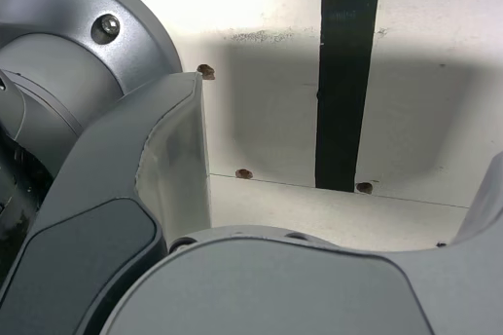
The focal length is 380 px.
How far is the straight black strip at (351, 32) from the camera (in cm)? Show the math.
Physical size ~ 2.0 cm
Edges: (321, 29), (373, 35)
Size in the image = sqrt((373 - 321)**2 + (35 - 29)**2) = 52 px
Distance from the camera = focal length * physical size / size in the image = 380 * 2.0 / 52 = 14.6 cm
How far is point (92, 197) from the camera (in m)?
0.076
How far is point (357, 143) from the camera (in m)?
0.183
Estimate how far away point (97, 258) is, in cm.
6.5
